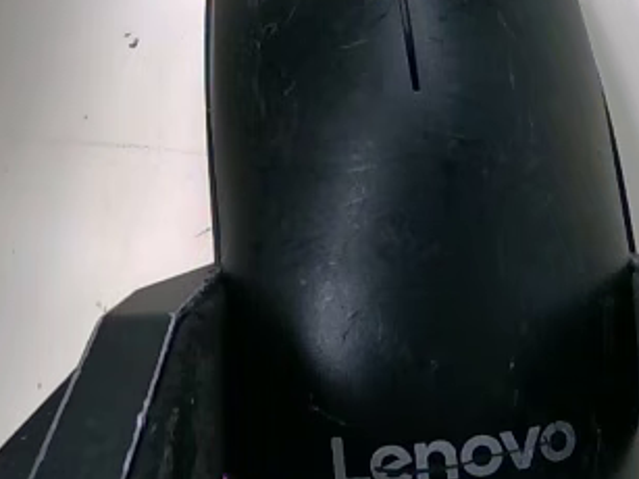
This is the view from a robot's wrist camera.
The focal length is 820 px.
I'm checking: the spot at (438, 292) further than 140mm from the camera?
Nope
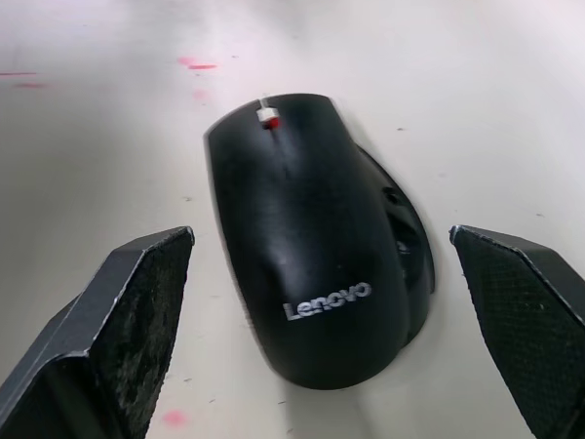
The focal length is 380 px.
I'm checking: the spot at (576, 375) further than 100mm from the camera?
Nope
